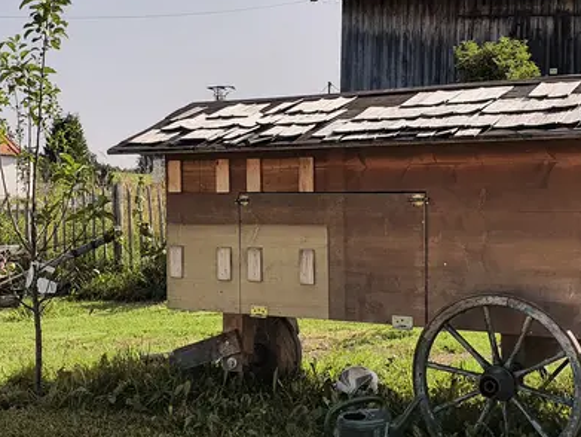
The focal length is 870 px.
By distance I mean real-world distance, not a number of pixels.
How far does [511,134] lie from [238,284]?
9.67 ft

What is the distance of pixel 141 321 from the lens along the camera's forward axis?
12942 millimetres

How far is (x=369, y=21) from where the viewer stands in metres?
24.2

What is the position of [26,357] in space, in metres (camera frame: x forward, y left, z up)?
(10.45, 3.19, -1.68)

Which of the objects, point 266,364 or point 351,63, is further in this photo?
point 351,63

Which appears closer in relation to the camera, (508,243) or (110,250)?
(508,243)

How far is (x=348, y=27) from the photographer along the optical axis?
79.9 feet

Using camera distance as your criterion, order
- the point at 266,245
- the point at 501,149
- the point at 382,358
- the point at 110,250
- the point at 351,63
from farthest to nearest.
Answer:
the point at 351,63 → the point at 110,250 → the point at 382,358 → the point at 266,245 → the point at 501,149

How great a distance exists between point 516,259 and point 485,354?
3.92 m

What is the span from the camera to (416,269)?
7.00 metres

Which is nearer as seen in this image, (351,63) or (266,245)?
(266,245)

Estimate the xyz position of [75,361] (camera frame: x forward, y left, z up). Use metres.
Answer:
(9.30, 2.31, -1.54)

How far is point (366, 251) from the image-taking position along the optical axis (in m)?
7.22

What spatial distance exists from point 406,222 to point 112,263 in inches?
411

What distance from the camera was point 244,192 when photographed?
7833 mm

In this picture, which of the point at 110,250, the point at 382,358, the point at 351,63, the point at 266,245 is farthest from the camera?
the point at 351,63

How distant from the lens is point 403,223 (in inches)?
277

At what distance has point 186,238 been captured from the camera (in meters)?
8.17

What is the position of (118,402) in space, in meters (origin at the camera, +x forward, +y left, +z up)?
(8.18, 1.62, -1.73)

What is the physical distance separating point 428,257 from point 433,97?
1.43m

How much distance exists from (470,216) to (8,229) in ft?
26.2

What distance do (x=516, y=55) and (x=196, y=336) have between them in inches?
512

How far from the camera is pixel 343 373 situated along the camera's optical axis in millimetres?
7949
